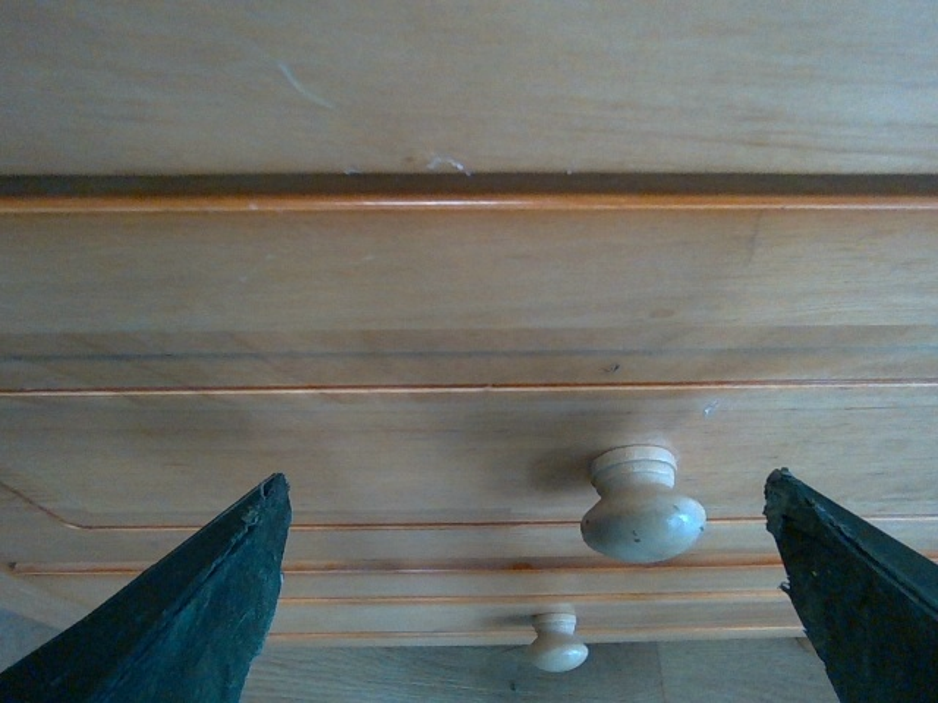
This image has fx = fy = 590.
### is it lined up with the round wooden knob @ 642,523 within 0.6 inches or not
Nope.

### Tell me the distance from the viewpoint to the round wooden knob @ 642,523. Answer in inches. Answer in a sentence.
The round wooden knob @ 642,523 sits about 4.4 inches away.

